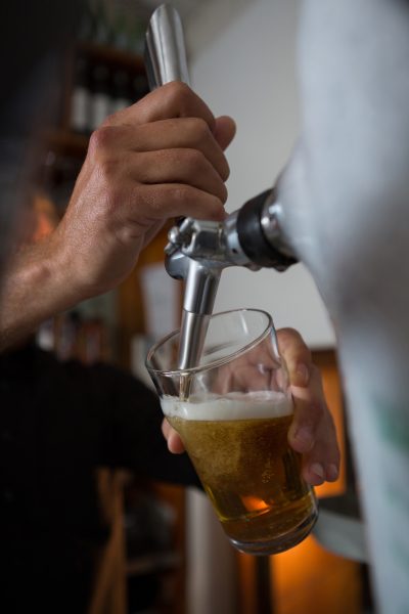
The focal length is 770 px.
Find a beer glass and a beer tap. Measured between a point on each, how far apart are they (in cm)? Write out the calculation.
Beer glass: at (238, 430), depth ≈ 46.7 cm
Beer tap: at (210, 237), depth ≈ 44.4 cm
Gap in the image plane ≈ 11.7 cm
Depth gap = 46.7 - 44.4 = 2.3 cm
Distance = √(gap in the image plane² + depth gap²) = √(11.7² + 2.3²) = 11.9 cm
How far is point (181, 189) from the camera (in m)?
0.465
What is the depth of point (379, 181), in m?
0.370
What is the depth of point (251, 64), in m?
0.624
